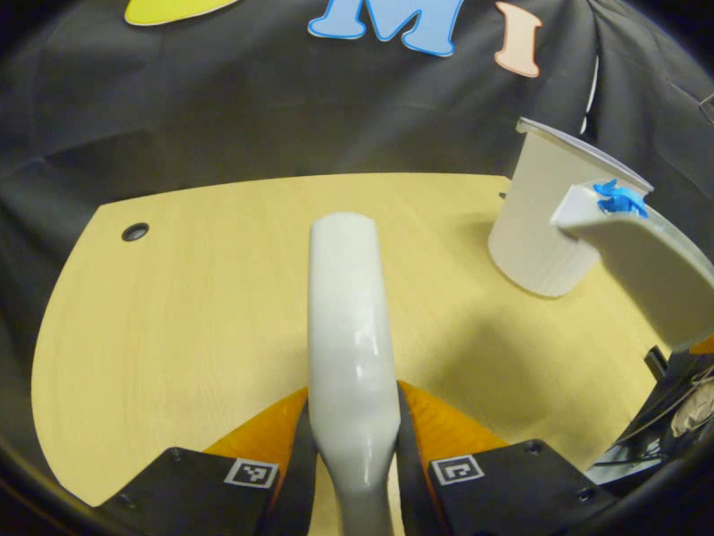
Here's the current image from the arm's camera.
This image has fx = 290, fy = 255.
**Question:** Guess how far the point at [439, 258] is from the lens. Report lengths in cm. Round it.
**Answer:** Approx. 44 centimeters.

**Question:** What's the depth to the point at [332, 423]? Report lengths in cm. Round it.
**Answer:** Approx. 10 centimeters.

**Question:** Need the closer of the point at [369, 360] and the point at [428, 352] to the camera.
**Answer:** The point at [369, 360].

